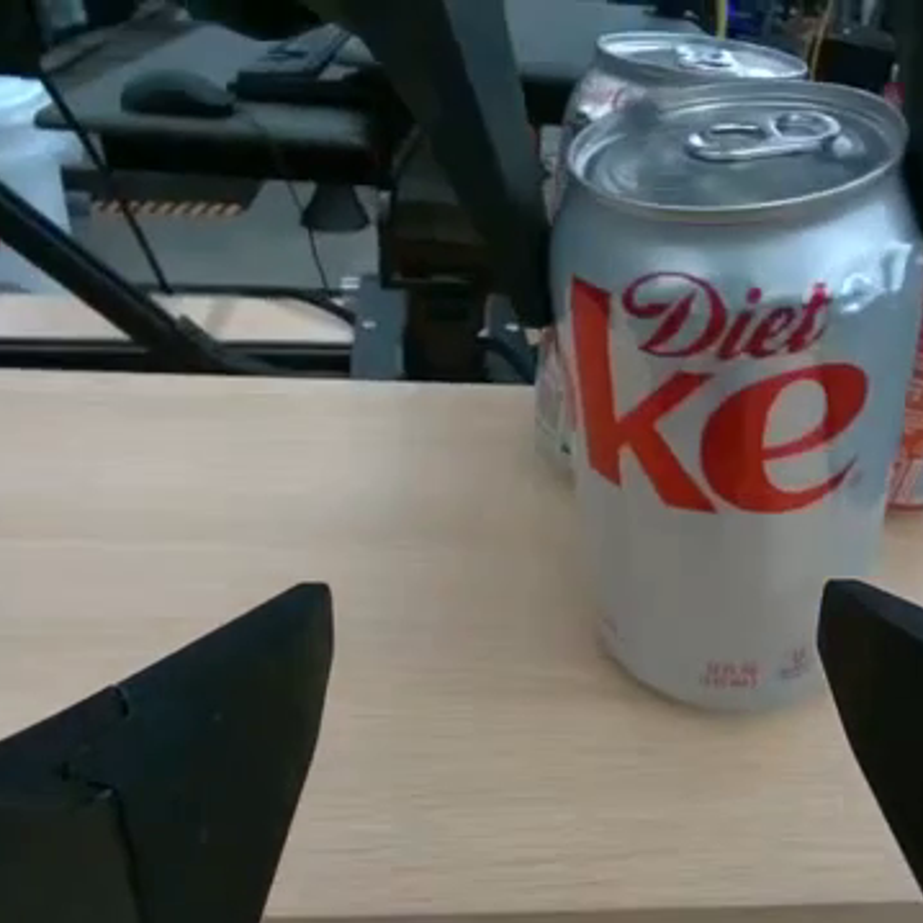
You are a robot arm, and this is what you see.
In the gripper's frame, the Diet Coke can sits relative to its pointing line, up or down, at 21 millimetres up.
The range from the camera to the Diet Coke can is 130 millimetres.
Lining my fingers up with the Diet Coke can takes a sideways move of 25 millimetres right.
